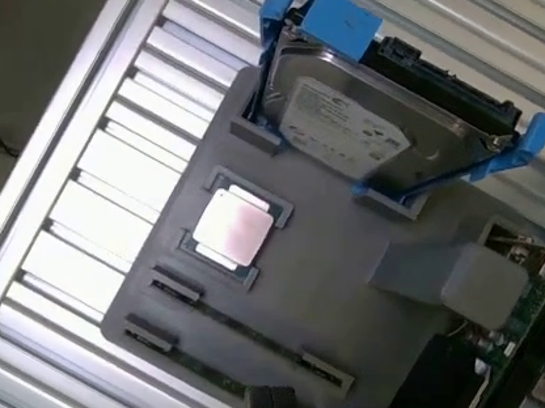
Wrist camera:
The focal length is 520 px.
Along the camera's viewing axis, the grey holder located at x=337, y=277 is 34.6 centimetres out.
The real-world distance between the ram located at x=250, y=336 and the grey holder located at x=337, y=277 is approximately 7.0 centimetres.
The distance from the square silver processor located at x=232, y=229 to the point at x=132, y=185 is 7.8 centimetres.
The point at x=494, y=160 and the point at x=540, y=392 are 19.0 centimetres apart.
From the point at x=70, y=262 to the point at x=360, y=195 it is 19.9 centimetres.
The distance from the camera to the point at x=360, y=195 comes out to 33.4 centimetres.
